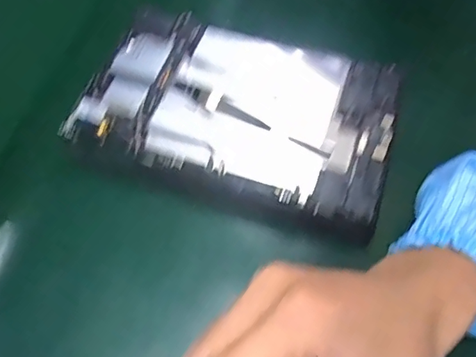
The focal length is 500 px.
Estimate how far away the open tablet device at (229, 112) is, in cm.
40.0
